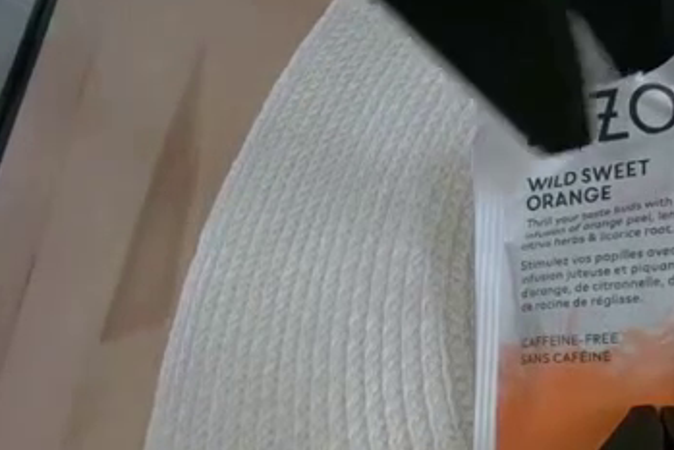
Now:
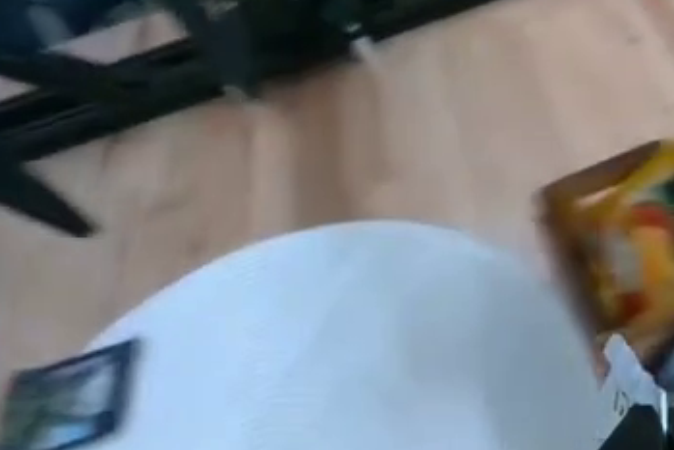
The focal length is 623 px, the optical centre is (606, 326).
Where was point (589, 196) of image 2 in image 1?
out of view
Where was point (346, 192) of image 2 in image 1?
out of view
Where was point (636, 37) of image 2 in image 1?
out of view
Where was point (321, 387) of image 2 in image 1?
out of view
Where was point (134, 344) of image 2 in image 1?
out of view
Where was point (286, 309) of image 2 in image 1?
out of view
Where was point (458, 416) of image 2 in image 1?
out of view
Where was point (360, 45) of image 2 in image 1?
out of view
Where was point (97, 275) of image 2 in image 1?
out of view
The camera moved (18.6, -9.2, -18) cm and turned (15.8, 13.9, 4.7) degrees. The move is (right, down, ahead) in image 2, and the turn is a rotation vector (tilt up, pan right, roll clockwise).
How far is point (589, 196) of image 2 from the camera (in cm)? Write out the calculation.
Match in image 1: out of view, so can't triangulate
Depth by eye ≈ 29.5 cm
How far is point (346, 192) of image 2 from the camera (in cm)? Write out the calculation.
Match in image 1: out of view, so can't triangulate
Depth by eye ≈ 41.8 cm
